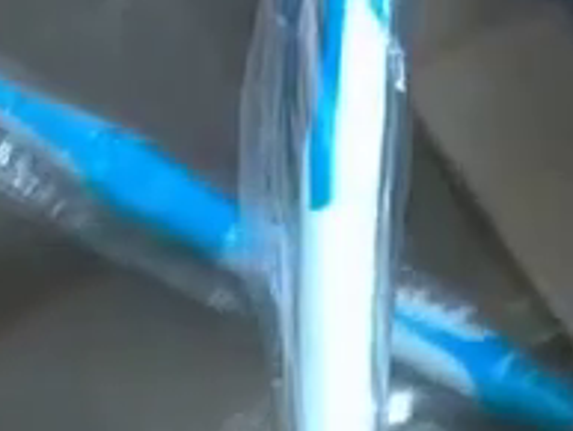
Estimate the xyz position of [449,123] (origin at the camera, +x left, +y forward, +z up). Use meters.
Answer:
(-0.035, 0.217, 0.019)

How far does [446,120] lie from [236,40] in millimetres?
49

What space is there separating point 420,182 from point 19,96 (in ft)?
0.287

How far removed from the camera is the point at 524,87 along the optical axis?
225 mm

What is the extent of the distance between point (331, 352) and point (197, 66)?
0.408 feet

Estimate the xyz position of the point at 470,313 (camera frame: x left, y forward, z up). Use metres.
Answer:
(-0.038, 0.203, -0.021)

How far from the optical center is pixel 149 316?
0.183m

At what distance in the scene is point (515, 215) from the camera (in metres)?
0.215

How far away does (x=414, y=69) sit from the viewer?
21.8 cm

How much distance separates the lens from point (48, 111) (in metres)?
0.167

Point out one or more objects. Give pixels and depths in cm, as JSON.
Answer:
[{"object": "wrapped blue toothbrush", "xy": [336, 212], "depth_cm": 9.0}]

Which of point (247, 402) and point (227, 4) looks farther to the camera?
point (227, 4)

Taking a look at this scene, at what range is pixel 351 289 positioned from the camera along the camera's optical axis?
3.51 inches

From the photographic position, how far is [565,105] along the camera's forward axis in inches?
8.93

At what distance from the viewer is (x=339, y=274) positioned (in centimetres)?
8.9

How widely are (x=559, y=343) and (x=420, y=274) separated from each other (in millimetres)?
35
